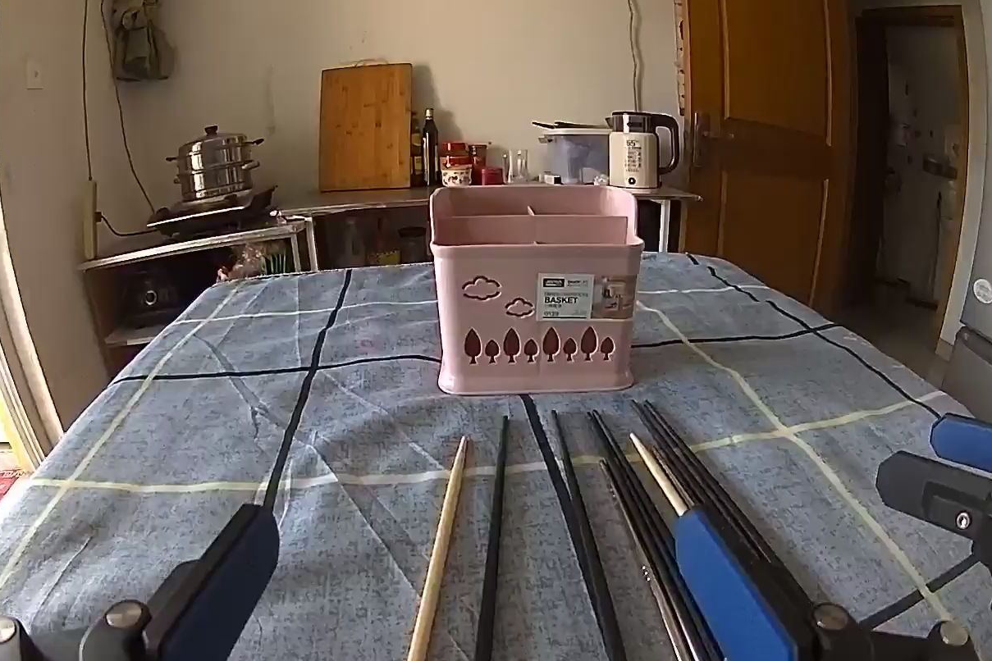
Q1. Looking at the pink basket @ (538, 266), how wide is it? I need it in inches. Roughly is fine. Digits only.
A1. 5

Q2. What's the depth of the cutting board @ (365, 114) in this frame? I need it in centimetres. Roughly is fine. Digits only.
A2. 149

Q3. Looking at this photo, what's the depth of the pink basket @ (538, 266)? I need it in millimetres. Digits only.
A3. 329

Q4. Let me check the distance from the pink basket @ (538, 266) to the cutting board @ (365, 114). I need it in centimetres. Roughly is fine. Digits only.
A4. 144

